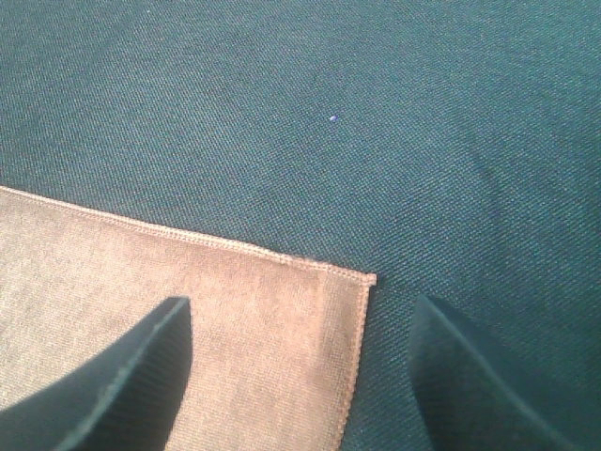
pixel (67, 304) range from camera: 223 millimeters
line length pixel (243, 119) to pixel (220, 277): 91 millimeters
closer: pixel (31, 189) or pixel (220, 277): pixel (220, 277)
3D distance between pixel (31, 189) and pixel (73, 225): 37 millimeters
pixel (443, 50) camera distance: 261 millimeters
